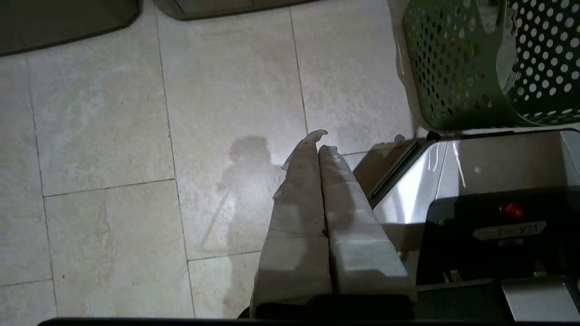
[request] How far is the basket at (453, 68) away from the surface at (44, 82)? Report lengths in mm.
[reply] 945
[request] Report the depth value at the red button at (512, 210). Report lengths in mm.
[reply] 462
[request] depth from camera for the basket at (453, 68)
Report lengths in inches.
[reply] 20.5
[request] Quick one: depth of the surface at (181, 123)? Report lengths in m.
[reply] 0.738
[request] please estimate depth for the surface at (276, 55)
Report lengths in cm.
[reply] 74.0
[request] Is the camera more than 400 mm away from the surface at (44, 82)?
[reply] Yes
